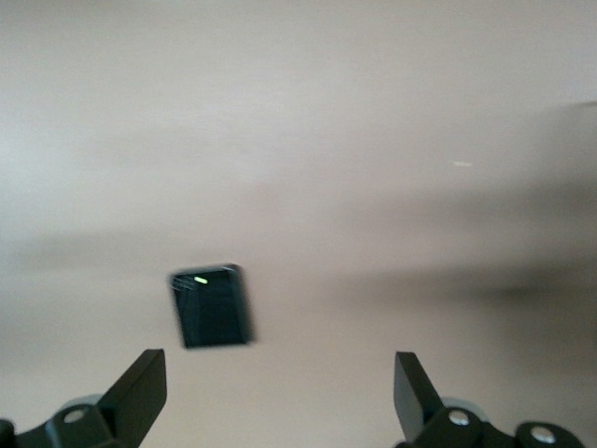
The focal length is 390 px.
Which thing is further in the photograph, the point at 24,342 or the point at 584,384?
the point at 24,342

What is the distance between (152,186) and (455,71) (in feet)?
0.991

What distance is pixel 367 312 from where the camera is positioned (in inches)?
14.57

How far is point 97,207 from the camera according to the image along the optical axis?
0.413m

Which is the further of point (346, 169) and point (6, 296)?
point (6, 296)

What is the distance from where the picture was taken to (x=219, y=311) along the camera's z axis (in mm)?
398

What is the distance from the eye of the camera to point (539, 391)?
348 millimetres

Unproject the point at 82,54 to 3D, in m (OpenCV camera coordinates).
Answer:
(-0.215, -0.168, 0.388)

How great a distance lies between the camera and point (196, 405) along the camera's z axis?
427 millimetres

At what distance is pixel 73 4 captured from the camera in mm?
380

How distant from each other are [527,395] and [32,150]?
0.550m

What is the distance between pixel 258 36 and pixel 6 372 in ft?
1.588

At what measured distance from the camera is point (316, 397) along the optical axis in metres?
0.396

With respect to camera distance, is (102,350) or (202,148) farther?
(102,350)

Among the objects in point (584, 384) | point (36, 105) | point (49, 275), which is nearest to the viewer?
point (584, 384)

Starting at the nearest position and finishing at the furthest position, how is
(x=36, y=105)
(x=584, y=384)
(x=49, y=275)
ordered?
1. (x=584, y=384)
2. (x=36, y=105)
3. (x=49, y=275)

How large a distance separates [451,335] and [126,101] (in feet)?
1.265

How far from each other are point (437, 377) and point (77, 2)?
0.501 metres

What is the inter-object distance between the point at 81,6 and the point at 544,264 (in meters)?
0.493

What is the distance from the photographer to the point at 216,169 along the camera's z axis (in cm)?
37.8

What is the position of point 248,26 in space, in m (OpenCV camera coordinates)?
(-0.045, -0.178, 0.349)

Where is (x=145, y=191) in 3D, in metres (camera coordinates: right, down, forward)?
(-0.155, -0.033, 0.398)

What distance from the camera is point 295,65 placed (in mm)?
346
